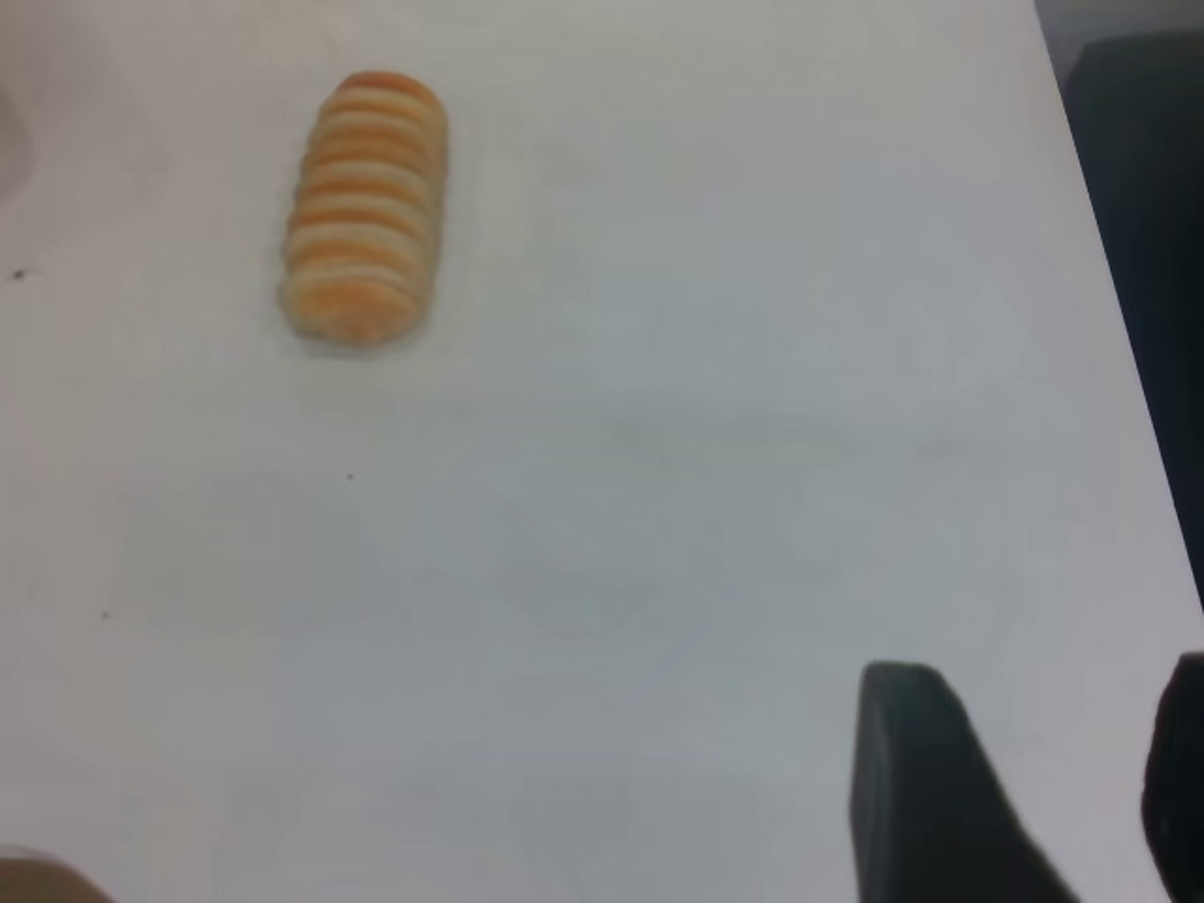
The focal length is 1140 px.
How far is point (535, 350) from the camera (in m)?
0.517
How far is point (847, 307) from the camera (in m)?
0.548
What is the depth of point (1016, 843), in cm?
9.1
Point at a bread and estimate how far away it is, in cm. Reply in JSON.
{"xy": [364, 209], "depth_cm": 49.5}
